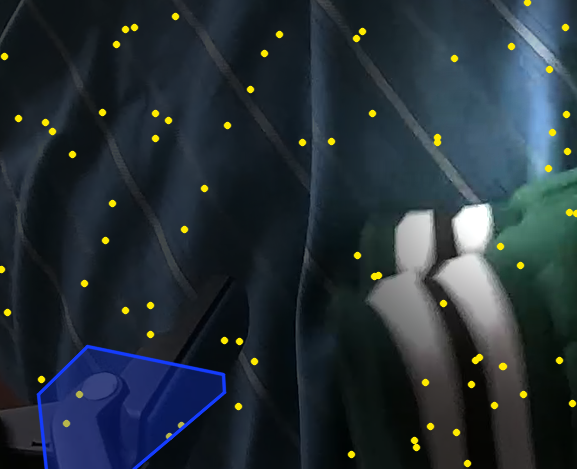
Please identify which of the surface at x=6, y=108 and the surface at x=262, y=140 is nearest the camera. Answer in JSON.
{"value": "surface at x=262, y=140"}

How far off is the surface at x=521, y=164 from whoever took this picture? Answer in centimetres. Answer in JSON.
{"value_cm": 18.9}

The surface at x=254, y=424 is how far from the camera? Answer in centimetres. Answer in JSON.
{"value_cm": 20.4}

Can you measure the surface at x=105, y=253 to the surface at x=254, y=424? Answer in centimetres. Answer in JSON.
{"value_cm": 9.9}

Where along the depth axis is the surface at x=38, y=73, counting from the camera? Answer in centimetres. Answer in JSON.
{"value_cm": 24.7}

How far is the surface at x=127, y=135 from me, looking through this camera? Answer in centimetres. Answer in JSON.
{"value_cm": 23.3}

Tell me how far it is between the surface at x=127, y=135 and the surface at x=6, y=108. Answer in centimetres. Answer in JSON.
{"value_cm": 8.7}

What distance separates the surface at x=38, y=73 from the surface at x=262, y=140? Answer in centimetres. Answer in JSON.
{"value_cm": 13.8}

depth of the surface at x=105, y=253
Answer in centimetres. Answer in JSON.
{"value_cm": 23.0}

